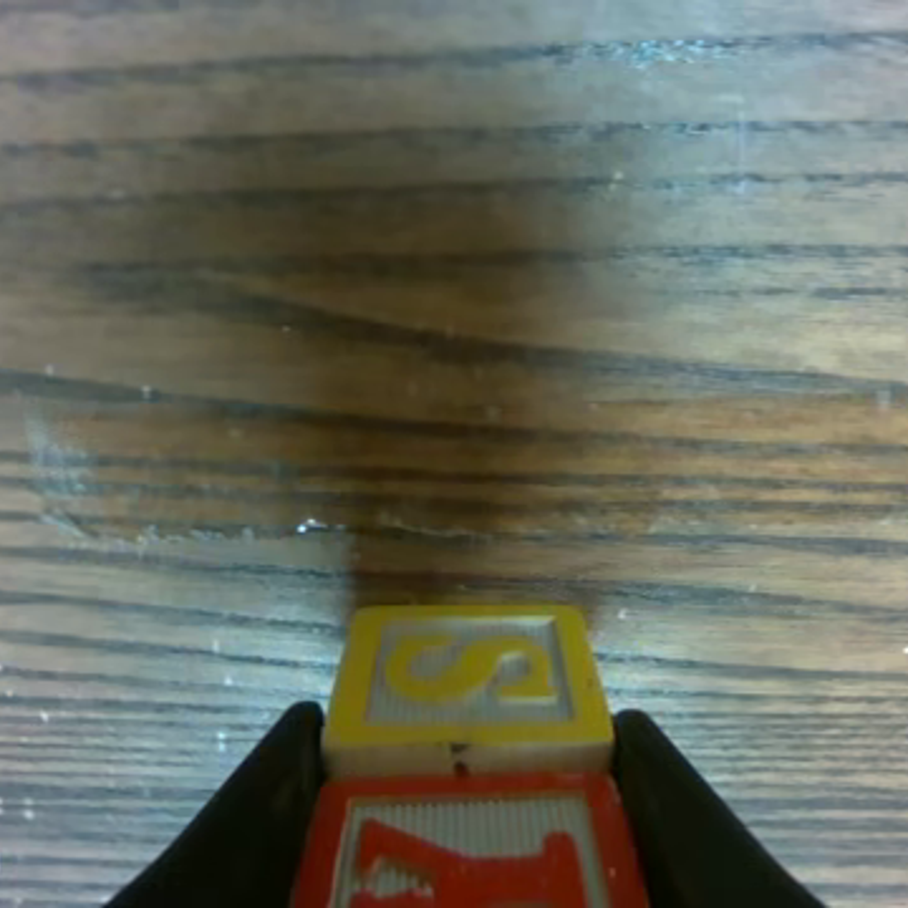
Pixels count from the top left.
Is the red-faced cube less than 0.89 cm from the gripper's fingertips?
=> No
